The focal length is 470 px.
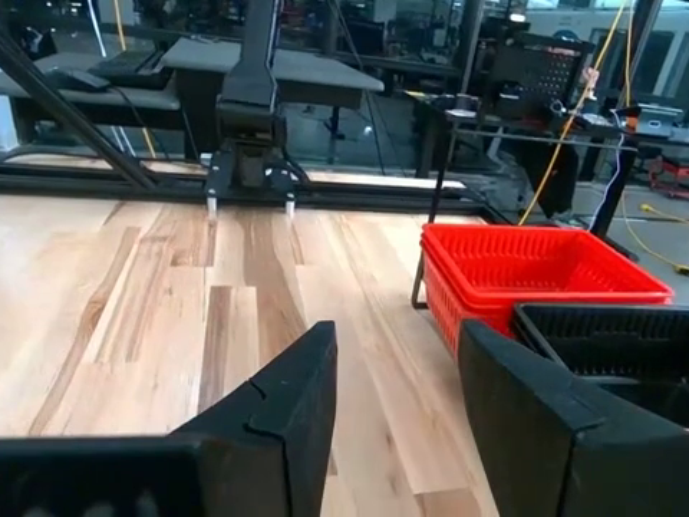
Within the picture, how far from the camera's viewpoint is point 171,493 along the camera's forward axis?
1.41 inches

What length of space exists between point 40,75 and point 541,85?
2.182 metres

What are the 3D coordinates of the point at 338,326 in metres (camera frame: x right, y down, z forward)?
(-0.006, 0.062, 0.427)

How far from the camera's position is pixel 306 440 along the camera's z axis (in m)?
0.069

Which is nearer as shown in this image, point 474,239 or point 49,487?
point 49,487

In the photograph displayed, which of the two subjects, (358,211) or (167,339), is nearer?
(167,339)

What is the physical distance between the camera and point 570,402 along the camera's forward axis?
0.216ft

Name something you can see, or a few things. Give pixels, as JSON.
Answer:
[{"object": "orange basket", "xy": [477, 287]}]

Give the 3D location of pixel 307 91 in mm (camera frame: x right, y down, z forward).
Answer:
(-78, -361, 1009)

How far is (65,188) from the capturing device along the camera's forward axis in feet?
1.997

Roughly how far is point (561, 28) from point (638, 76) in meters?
0.823

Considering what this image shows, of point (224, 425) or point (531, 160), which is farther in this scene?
point (531, 160)

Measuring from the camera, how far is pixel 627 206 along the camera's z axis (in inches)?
149.89

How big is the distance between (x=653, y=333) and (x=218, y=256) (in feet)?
1.345

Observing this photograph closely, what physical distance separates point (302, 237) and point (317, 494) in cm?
51.3

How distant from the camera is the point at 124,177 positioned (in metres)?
0.639

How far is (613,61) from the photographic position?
135.98 inches

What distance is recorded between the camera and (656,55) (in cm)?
363.6
